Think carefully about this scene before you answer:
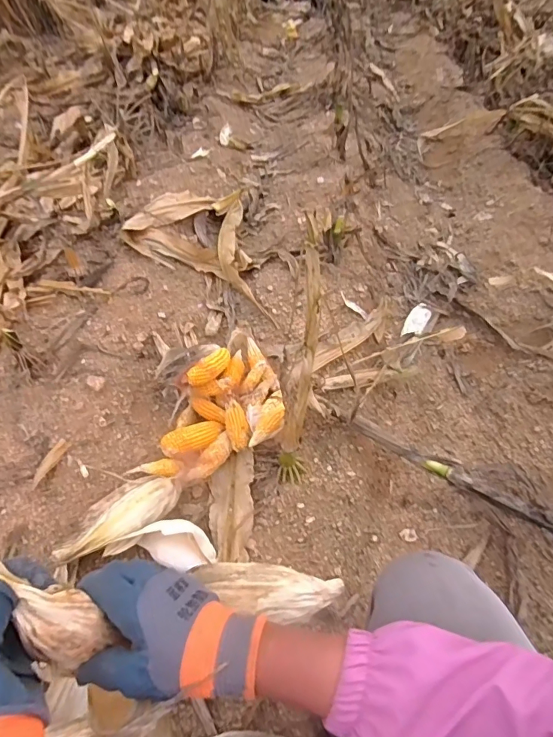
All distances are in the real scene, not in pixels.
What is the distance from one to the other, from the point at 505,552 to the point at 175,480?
629mm

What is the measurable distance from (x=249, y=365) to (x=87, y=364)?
0.361 meters

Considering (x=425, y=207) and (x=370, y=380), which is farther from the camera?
(x=425, y=207)

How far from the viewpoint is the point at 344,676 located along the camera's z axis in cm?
31.3

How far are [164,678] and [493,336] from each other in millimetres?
1073

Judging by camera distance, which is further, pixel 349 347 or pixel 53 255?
pixel 53 255

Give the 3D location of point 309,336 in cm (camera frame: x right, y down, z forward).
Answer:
(5.3, -5.2, 71.2)

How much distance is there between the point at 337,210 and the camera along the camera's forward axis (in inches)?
55.69

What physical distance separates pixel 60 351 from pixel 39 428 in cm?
20.0

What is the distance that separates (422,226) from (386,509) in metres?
1.040

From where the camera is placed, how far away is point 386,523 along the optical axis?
87.9cm

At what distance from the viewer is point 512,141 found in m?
1.713

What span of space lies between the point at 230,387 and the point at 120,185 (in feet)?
3.363

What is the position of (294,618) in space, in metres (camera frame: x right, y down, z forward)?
(0.018, 0.242, 0.428)

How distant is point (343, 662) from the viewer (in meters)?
0.319

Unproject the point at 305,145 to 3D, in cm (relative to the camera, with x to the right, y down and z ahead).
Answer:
(11.7, -89.9, 177.7)

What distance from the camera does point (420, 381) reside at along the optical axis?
110.6 cm

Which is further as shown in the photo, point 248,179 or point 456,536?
point 248,179

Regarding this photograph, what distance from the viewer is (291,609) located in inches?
16.81

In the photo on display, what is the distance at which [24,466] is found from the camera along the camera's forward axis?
839mm

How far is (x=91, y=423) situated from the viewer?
2.895 ft

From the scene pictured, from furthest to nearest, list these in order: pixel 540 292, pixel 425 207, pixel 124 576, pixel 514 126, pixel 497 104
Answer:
pixel 497 104 → pixel 514 126 → pixel 425 207 → pixel 540 292 → pixel 124 576

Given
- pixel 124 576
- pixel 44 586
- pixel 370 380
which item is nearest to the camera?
pixel 44 586
